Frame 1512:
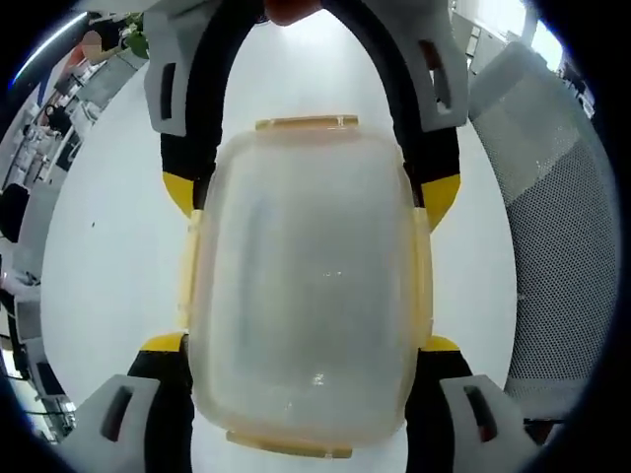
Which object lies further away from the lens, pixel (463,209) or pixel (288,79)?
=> Pixel (288,79).
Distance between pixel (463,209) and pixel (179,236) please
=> Approximately 10.9 inches.
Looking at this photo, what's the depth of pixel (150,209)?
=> Approximately 8.0 inches.
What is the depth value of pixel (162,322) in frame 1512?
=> Approximately 6.3 inches.
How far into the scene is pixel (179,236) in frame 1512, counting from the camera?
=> Approximately 7.3 inches.
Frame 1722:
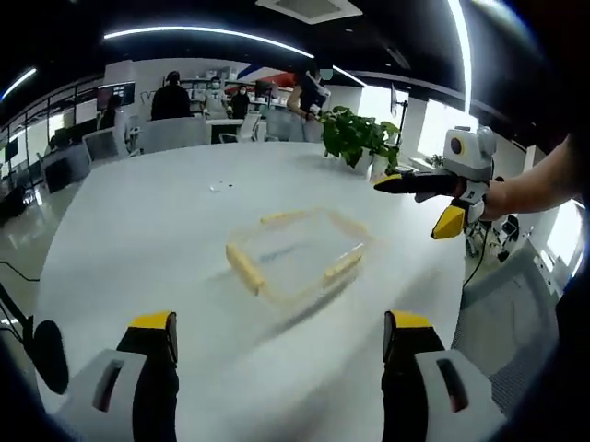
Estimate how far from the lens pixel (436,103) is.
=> Approximately 132.1 inches.
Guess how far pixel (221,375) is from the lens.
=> Approximately 5.4 inches.
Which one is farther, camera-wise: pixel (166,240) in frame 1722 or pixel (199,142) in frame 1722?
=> Pixel (199,142) in frame 1722.
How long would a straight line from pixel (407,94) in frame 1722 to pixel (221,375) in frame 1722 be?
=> Approximately 253.1 inches.
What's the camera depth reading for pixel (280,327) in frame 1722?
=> Approximately 7.7 inches.
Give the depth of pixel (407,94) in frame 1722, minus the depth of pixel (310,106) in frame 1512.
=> 147.0 inches.
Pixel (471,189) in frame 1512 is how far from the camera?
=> Approximately 6.3 inches.
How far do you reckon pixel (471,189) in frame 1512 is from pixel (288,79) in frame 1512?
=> Approximately 11.0 inches.
